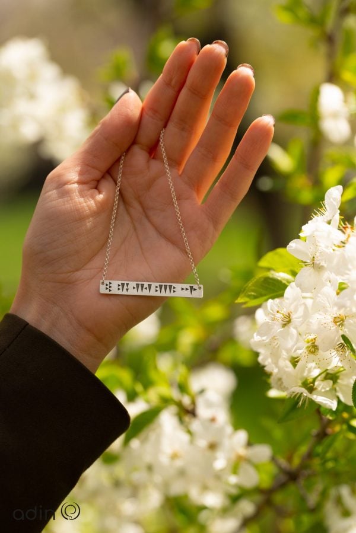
Operator: camera to the rectangular bar pendant seen at (151, 289) distance pls
[A] 0.444 m [B] 0.238 m [C] 0.830 m
Robot: [A]
Operator: Along the viewing direction, how far away is the necklace?
[A] 0.782 m [B] 0.445 m [C] 0.253 m
Robot: [B]
Operator: Who's farther from the camera here, the point at (84, 419) or the point at (158, 145)?
[A] the point at (84, 419) [B] the point at (158, 145)
Robot: [B]
Operator: i need the depth for the silver chain seen at (175, 205)
[A] 0.716 m [B] 0.466 m [C] 0.304 m
Robot: [B]
Operator: What's the z-distance of the point at (140, 106) from the camera?
[A] 0.220 m [B] 2.088 m [C] 0.466 m [D] 0.987 m
Robot: [C]
Operator: What is the depth value of the point at (108, 247)?
[A] 0.459 m [B] 0.155 m [C] 0.267 m [D] 0.090 m
Robot: [A]
